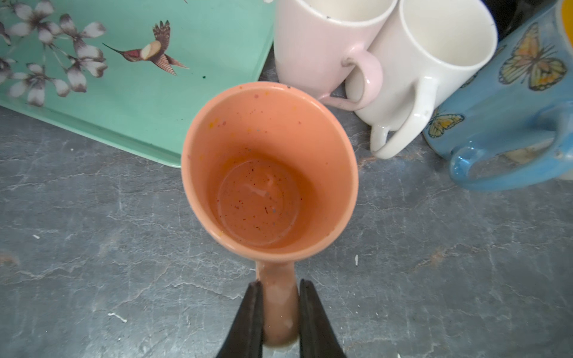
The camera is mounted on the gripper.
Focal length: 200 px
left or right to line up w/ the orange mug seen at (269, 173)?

left

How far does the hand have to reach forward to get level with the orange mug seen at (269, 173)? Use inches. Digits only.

3.5

